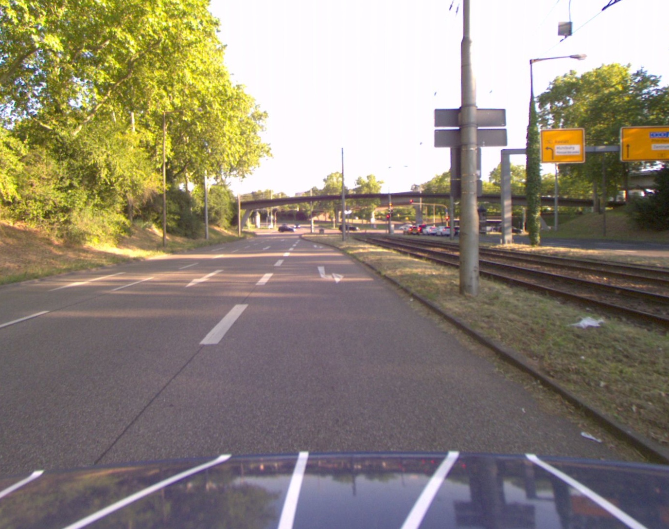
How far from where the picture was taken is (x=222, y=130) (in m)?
41.1

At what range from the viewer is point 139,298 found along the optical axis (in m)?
10.8

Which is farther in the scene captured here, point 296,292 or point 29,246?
point 29,246

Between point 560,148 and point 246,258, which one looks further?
point 560,148

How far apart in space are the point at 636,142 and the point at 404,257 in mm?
17013

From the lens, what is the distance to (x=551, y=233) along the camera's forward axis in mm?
57562

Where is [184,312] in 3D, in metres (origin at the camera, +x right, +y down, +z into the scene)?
(-3.11, 0.96, 8.88)

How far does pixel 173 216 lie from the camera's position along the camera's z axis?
41.2 meters

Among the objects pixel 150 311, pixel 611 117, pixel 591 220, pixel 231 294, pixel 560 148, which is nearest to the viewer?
pixel 150 311

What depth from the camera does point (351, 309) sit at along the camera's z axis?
349 inches

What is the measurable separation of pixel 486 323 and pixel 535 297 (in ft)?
13.5

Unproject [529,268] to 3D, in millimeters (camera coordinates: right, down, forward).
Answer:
(6597, 85, 15843)

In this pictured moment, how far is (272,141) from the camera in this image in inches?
2746

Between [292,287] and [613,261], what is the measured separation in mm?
12129

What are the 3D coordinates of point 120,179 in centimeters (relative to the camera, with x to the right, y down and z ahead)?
(-1236, -485, 2421)

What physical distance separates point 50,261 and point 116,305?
11368 mm

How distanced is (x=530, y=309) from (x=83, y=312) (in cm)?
871

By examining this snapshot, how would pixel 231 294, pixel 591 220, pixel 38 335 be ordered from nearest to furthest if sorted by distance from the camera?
pixel 38 335
pixel 231 294
pixel 591 220

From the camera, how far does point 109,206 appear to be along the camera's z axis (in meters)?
26.1

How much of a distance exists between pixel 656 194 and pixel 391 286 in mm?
41062

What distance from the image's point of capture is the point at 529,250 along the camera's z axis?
22808 millimetres

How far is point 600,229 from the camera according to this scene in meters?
49.8

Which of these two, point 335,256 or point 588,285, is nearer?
point 588,285
